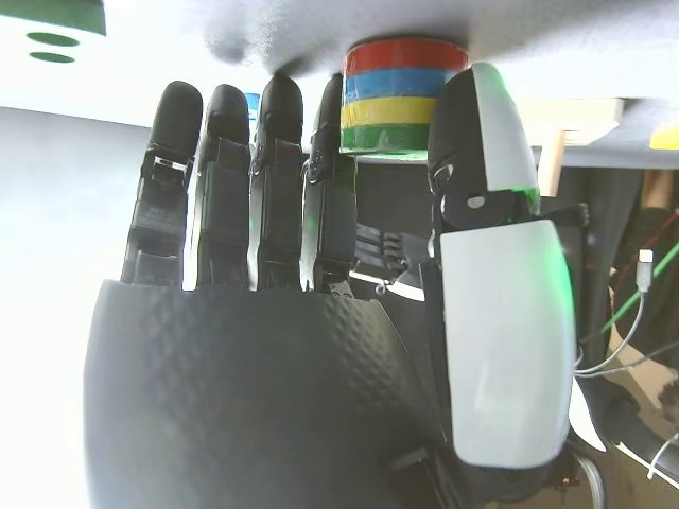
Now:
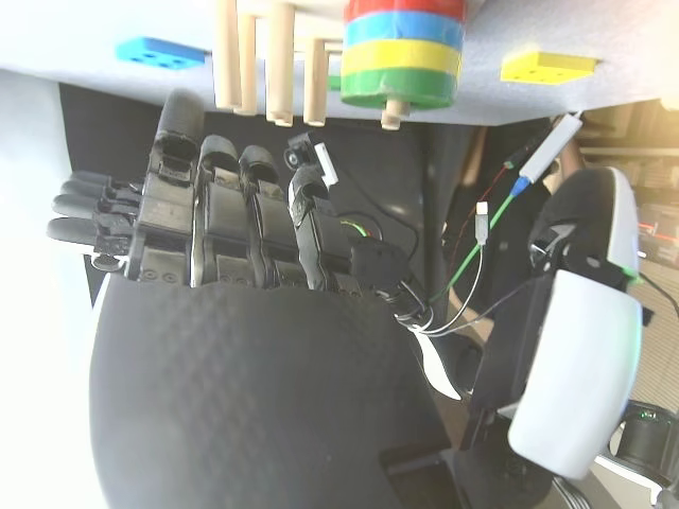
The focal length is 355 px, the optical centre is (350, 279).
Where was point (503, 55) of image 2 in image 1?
[652, 131]
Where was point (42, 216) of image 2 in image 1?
hidden
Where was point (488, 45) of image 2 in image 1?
[630, 128]
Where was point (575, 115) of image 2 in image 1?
out of view
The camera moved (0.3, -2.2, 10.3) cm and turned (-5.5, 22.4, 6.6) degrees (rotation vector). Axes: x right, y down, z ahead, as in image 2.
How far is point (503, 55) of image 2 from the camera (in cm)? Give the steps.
In image 1: (652, 131)
Lens distortion: too large to triangulate
Depth by eye: about 22.4 cm
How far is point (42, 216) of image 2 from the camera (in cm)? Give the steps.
In image 1: hidden, so can't triangulate
Depth by eye: about 40.6 cm
